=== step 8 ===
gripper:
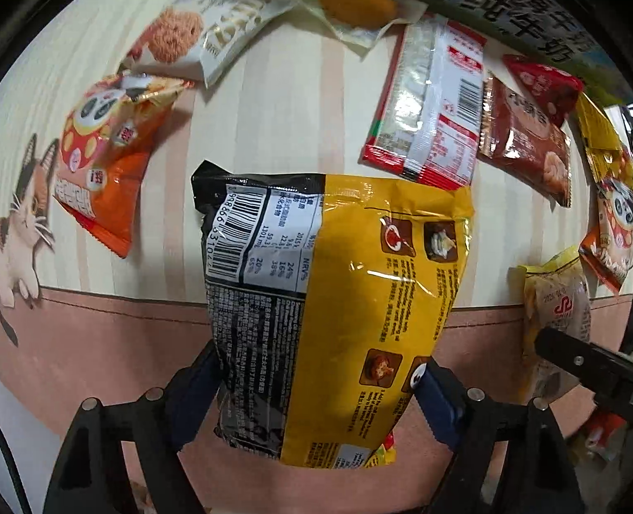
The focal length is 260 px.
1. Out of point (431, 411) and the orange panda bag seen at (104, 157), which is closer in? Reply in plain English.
Point (431, 411) is in front.
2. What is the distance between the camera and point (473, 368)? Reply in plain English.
About 14.5 cm.
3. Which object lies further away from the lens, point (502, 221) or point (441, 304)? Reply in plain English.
Point (502, 221) is more distant.
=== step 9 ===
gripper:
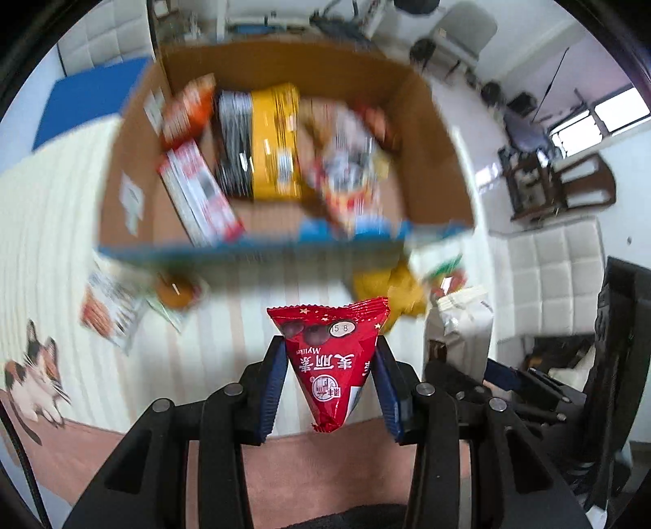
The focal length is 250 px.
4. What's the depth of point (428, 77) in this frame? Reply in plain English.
142.6 cm or so.
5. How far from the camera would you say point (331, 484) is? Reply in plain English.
Approximately 26.8 cm.
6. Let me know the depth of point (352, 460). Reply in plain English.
Approximately 28.1 cm.
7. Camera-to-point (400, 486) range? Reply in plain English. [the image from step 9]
The camera is 29.1 cm from point (400, 486).
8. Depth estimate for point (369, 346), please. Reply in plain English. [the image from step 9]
Close to 10.9 cm.
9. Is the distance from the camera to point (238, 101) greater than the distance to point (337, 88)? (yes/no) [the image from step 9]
No.
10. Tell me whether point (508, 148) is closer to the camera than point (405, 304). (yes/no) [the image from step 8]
No.
